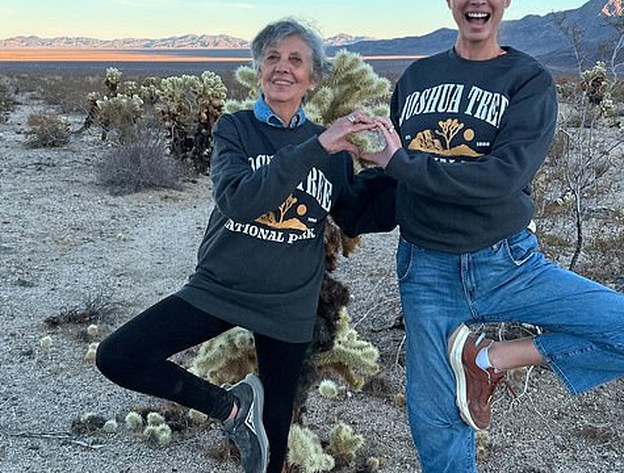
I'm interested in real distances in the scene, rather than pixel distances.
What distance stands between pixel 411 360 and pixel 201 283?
83 cm

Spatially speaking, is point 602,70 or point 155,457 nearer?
point 155,457

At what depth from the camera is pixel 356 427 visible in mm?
3875

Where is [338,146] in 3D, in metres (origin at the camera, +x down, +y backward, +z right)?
(-0.29, -2.29, 0.08)

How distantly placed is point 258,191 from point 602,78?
1904 cm

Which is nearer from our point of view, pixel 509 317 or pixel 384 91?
pixel 509 317

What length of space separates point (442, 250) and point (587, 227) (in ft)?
19.3

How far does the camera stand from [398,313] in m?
5.31

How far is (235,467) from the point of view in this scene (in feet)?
11.2

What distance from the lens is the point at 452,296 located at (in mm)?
2569

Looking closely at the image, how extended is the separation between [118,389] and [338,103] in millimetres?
2269

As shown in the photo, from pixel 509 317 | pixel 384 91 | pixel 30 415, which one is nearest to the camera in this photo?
pixel 509 317

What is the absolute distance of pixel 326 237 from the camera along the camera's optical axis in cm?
317

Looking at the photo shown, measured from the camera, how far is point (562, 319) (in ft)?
7.91

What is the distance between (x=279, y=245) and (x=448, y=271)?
24.2 inches

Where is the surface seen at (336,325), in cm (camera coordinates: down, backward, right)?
(41, -328, 11)

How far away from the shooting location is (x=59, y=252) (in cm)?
708

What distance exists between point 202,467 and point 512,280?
179cm

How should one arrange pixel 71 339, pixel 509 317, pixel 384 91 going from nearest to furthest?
1. pixel 509 317
2. pixel 384 91
3. pixel 71 339

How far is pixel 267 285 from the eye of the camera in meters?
2.52

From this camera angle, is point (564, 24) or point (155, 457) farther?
point (564, 24)

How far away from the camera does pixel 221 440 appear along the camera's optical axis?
11.8ft

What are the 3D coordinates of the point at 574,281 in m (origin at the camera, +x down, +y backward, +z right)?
(0.16, -2.46, 0.91)
